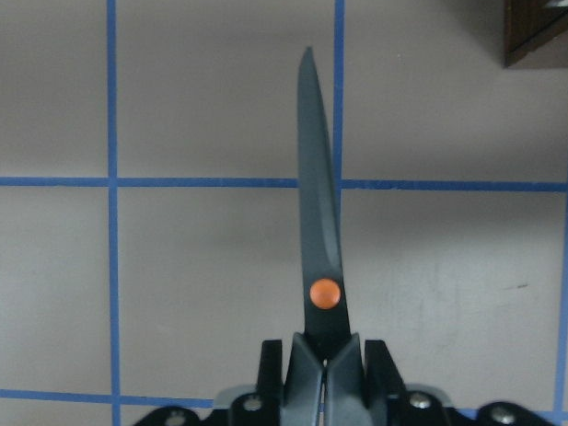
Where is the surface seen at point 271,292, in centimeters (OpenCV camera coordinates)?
(-1.4, 8.5, 45.7)

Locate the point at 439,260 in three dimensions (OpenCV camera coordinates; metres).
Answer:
(0.162, 0.050, 0.441)

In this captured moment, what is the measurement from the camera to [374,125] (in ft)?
1.43

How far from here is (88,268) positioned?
1.542ft

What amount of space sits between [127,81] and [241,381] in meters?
0.34

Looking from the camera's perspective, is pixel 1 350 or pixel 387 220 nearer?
pixel 387 220

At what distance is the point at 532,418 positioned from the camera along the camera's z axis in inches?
4.07

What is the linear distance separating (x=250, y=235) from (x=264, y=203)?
1.44 inches

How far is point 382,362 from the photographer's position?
138 mm

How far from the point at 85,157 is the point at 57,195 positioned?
0.05 m

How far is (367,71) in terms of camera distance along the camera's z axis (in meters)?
0.43

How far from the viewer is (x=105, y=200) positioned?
18.23 inches

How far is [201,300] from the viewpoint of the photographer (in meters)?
0.46

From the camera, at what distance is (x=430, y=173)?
43.5 centimetres

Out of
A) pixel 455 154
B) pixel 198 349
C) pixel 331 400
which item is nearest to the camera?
pixel 331 400

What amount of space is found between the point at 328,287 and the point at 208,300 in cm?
33.9

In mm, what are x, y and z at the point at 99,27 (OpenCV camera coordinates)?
(-194, -196, 451)

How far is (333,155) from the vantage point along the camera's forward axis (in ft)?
1.45

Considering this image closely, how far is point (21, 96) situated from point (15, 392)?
0.33 meters

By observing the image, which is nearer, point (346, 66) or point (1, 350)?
point (346, 66)

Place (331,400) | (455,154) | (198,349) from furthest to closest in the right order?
1. (198,349)
2. (455,154)
3. (331,400)

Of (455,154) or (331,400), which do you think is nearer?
(331,400)

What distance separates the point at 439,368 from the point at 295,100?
321 mm
